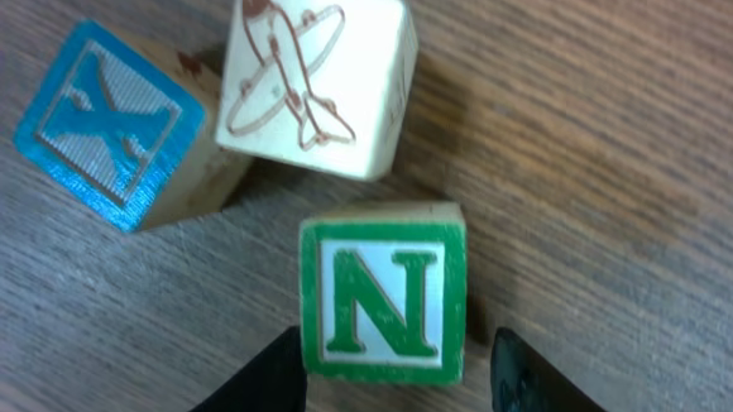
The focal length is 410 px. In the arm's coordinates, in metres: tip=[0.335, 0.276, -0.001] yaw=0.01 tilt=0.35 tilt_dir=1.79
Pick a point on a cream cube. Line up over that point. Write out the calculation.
Cream cube: pixel (324, 43)
Spot straight below the gripper: (399, 346)
Gap right in the picture ≈ -0.011 m
Gap up in the picture ≈ 0.062 m
Picture right, in the arm's axes = (cos(yaw), sin(yaw)) = (cos(0.01), sin(0.01)) = (1.000, 0.010)
Picture up, in the arm's axes = (-sin(yaw), cos(yaw)) = (-0.010, 1.000)
Move = gap right × picture right + gap up × picture up = -0.011 × (1.000, 0.010) + 0.062 × (-0.010, 1.000) = (-0.012, 0.062) m
New position = tip + move = (0.335, 0.276) + (-0.012, 0.062) = (0.323, 0.338) m
Length of the move = √((-0.012)² + 0.062²) = 0.063 m
Lined up already (within 0.02 m)? 0.063 ≥ 0.02, so no
